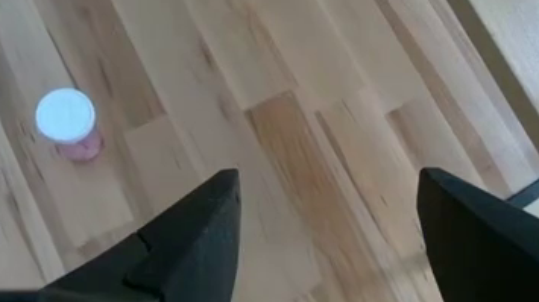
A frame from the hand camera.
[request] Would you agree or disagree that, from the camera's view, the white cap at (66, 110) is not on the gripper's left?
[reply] Disagree.
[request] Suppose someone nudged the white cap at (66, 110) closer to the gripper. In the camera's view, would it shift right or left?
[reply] Right.
